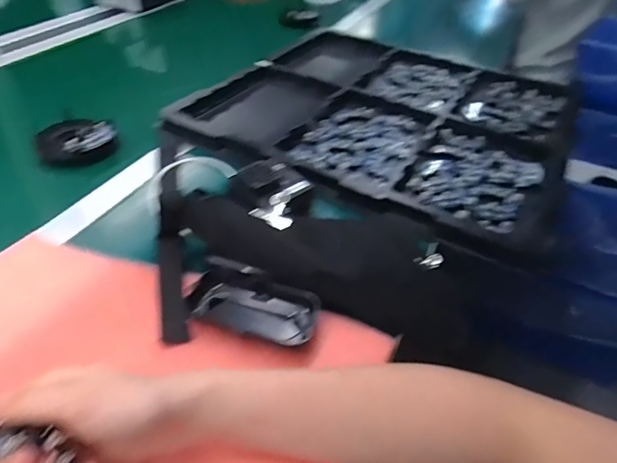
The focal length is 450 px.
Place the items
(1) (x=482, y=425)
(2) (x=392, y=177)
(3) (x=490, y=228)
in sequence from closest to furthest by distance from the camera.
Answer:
(1) (x=482, y=425), (3) (x=490, y=228), (2) (x=392, y=177)

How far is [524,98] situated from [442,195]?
395mm

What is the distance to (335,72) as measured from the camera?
0.81m

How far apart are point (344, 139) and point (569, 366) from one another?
3.166 feet

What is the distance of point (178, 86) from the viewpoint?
1040mm

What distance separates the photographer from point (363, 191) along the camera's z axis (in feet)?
1.73

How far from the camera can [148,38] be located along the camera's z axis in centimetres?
111.3

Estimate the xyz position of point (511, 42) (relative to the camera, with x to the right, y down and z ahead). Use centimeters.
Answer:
(51.5, -47.9, 113.0)

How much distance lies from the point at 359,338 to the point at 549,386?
3.733ft

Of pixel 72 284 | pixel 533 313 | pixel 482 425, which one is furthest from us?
pixel 533 313

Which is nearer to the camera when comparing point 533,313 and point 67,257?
point 67,257

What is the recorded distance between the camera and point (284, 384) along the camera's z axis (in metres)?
0.30

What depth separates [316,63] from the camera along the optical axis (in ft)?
2.81

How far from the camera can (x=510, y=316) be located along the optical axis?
1.13 meters

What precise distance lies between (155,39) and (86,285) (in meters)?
0.91

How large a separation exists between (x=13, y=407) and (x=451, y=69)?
2.918ft

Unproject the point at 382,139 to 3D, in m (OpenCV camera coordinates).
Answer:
(0.108, -0.134, 0.648)

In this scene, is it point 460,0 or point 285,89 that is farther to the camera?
point 460,0

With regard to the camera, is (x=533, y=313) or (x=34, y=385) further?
(x=533, y=313)

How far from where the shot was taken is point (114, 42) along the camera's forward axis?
108.3cm

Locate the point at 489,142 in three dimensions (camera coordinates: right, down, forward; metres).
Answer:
(0.274, -0.136, 0.676)

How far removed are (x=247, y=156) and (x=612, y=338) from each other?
1002 mm

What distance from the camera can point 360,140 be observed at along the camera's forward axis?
25.37 inches
